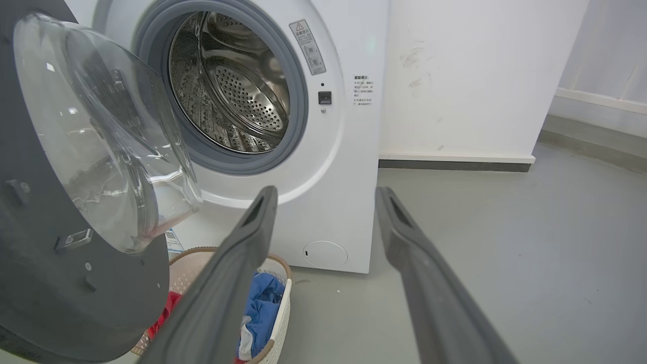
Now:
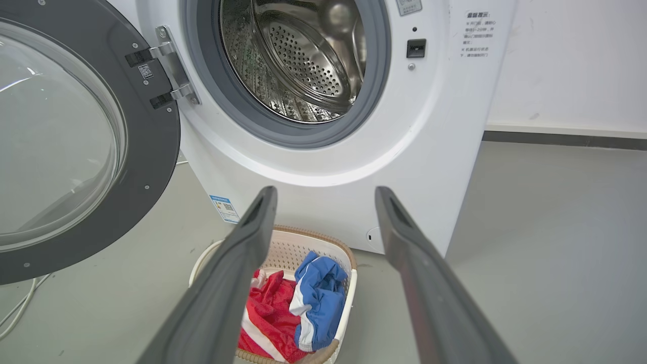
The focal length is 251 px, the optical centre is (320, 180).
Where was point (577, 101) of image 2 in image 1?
[470, 135]
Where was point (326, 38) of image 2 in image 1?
[266, 82]
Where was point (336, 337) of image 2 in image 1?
[272, 338]
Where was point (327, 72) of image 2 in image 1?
[269, 109]
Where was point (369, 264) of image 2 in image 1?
[308, 279]
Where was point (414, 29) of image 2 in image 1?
[322, 84]
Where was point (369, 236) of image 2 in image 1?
[305, 252]
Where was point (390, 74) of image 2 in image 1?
[309, 115]
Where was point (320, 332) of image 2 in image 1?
[259, 339]
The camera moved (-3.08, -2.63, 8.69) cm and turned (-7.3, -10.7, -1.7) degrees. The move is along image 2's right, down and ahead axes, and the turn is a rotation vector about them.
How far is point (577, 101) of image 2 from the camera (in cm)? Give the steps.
Match in image 1: (470, 135)
Lens distortion: too large to triangulate
Depth ~ 76.0 cm
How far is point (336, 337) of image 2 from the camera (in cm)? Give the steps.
Match in image 1: (272, 338)
Lens distortion: small
Without the rotation = (272, 338) rotated by (7.3, 10.7, 1.7) degrees = (317, 293)
Disparity in y = 293 - 337 = -44 px
Pixels from centre = 293 - 180 = 113 px
Depth = (focal length * move down - pixels from centre * move ahead) / disparity = (251 * (-2.63) - 113 * 8.69) / (-44) = (-660.13 - 981.97) / (-44) = -1642.1 / (-44) = 37.3 cm
